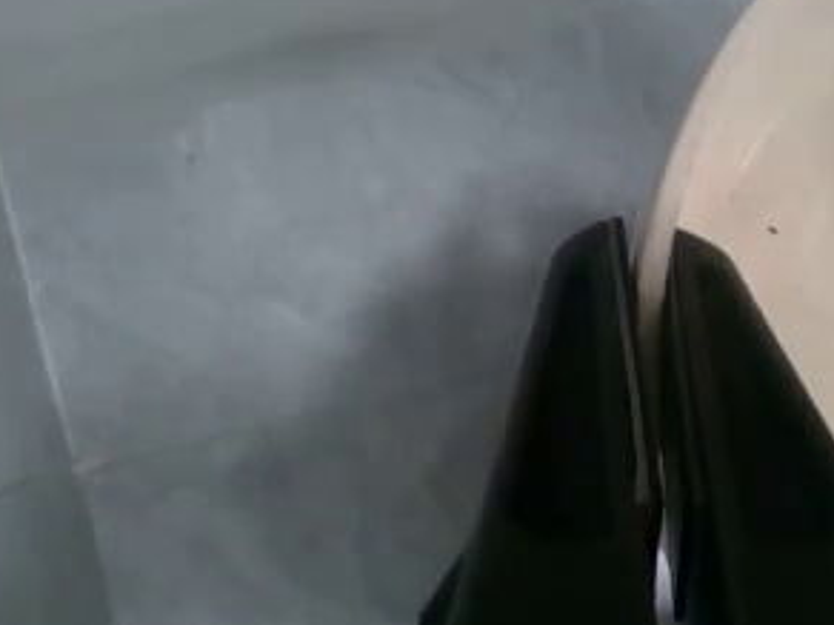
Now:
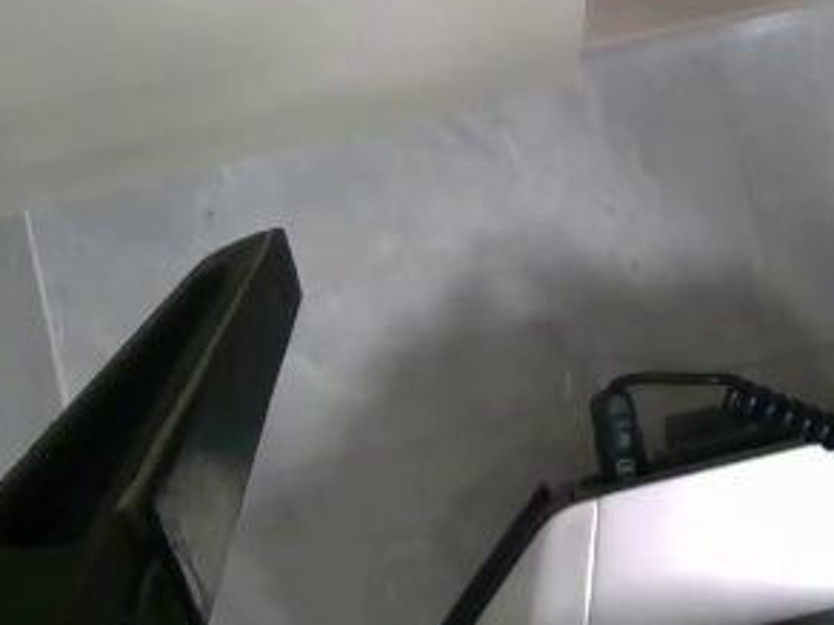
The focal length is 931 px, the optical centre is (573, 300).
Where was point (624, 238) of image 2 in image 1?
[623, 183]
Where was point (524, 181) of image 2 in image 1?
[519, 123]
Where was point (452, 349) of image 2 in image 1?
[446, 299]
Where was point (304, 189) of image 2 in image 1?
[292, 131]
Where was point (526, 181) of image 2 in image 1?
[522, 123]
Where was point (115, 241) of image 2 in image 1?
[92, 186]
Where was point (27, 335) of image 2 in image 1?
[2, 286]
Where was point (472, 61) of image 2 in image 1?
out of view
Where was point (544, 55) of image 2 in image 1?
out of view
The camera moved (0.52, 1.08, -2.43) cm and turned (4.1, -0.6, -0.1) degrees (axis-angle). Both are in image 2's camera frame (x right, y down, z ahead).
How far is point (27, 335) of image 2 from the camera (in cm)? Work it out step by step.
In image 1: (2, 286)
Lens distortion: small
Without the rotation = (2, 286) rotated by (-4.1, 0.6, 0.1) degrees = (14, 352)
Disparity in y = 352 - 335 = 17 px
Pixels from centre = 352 - 300 = 52 px
Depth = (focal length × move down - pixels from centre × move ahead) / disparity = (931 × 1.08 - 52 × (-2.43)) / 17 = (1005.48 - (-126.36)) / 17 = 1131.84 / 17 = 66.6 cm
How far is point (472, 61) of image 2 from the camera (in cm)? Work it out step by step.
In image 1: out of view, so can't triangulate
Estimated depth ≈ 52.1 cm
